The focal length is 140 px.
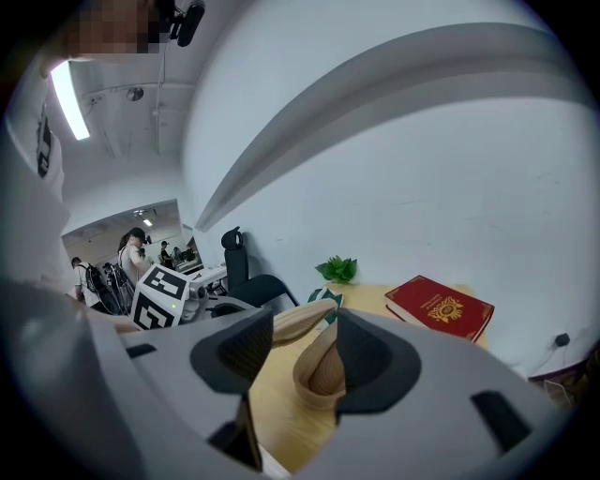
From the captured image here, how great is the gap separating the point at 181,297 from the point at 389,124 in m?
0.667

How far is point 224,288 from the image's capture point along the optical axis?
87.73 inches

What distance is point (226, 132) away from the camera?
0.697m

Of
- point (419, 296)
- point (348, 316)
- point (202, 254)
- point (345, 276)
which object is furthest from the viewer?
point (202, 254)

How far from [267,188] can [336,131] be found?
51.1 centimetres

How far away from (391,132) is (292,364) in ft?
2.507

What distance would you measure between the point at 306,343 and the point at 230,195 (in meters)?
1.284

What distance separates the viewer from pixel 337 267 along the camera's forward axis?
24.25 inches

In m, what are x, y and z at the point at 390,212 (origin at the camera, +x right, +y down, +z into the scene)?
(0.310, -0.092, 0.441)

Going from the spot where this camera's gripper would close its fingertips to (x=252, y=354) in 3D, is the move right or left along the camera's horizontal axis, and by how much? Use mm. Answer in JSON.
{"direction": "left", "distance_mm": 24}

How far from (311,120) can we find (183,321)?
2.449 feet

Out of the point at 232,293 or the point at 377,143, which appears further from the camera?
the point at 232,293

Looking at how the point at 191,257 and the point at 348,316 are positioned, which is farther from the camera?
the point at 191,257

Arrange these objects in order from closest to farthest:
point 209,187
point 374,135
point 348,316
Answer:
point 348,316 < point 374,135 < point 209,187

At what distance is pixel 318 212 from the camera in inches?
25.27

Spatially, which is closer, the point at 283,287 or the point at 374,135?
the point at 374,135

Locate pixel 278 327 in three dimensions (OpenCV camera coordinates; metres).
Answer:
(-0.035, 0.138, 0.197)

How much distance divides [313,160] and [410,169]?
0.385 metres

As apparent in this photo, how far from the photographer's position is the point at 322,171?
56.3cm

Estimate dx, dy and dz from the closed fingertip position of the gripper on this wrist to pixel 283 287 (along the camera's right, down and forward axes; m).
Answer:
(-0.121, 0.299, 0.877)

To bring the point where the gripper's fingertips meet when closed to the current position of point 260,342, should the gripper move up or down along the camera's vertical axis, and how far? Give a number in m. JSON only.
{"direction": "down", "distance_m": 0.019}

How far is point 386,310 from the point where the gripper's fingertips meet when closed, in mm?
439

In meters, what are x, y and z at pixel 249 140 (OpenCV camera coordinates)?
(-0.241, -0.461, 0.561)

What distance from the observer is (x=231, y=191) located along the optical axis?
114.4 cm

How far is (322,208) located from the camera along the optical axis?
619mm

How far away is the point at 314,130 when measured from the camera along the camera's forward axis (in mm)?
523

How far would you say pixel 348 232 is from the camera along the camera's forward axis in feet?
1.873
